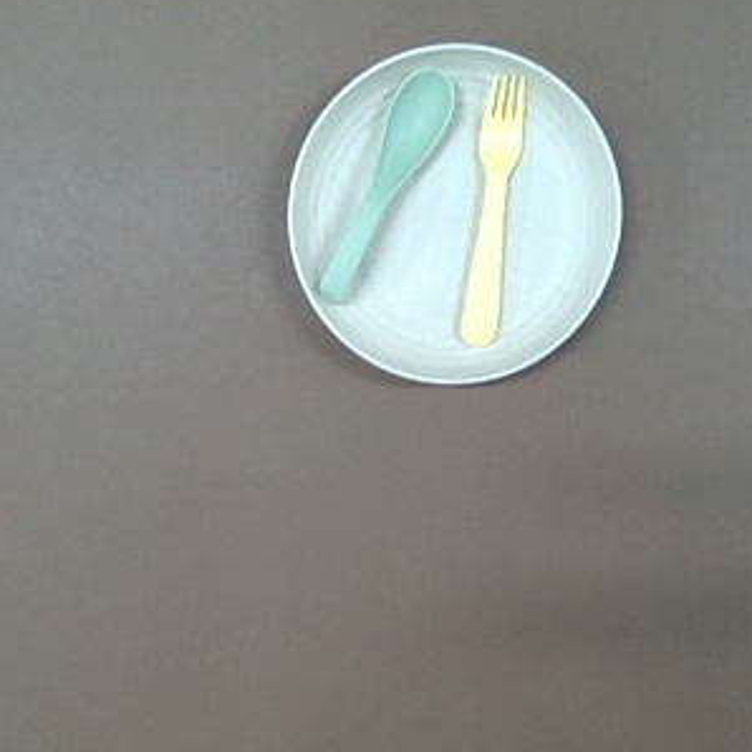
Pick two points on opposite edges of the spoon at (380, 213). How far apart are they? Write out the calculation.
True size ≈ 14.6 cm
Opposite edges: (345, 302), (436, 72)
Apparent size = √((436 − 345)² + (302 − 72)²) = 247 px
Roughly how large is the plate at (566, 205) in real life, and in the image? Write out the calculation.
True size ≈ 20.1 cm
Opposite edges: (379, 364), (530, 61)
Apparent size = √((530 − 379)² + (364 − 61)²) = 339 px
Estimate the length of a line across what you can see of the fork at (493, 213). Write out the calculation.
True size ≈ 16.2 cm
Opposite edges: (479, 347), (508, 76)
Apparent size = √((508 − 479)² + (347 − 76)²) = 273 px
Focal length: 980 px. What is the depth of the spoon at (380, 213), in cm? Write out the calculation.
Depth = focal length × true size / apparent size = 980 × 14.6 / 247 = 57.9 cm
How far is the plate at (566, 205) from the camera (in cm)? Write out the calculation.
Depth = focal length × true size / apparent size = 980 × 20.1 / 339 = 58.1 cm
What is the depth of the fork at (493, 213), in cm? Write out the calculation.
Depth = focal length × true size / apparent size = 980 × 16.2 / 273 = 58.2 cm
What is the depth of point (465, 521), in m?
0.640
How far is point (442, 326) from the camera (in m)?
0.616
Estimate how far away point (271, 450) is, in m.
0.634
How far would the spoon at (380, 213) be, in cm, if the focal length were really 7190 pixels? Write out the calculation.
Depth = focal length × true size / apparent size = 7190 × 14.6 / 247 = 425.0 cm
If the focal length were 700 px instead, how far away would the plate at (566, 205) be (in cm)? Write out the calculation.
Depth = focal length × true size / apparent size = 700 × 20.1 / 339 = 41.5 cm
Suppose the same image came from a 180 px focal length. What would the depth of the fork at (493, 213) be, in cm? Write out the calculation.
Depth = focal length × true size / apparent size = 180 × 16.2 / 273 = 10.7 cm
